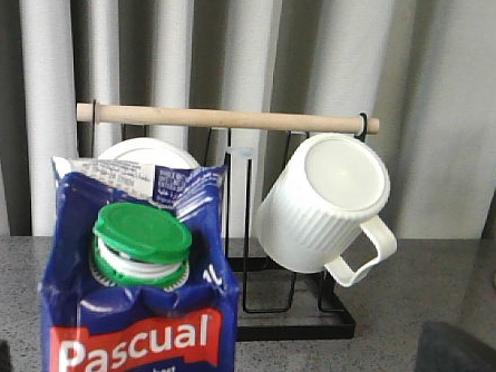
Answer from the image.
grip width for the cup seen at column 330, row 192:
0.100 m
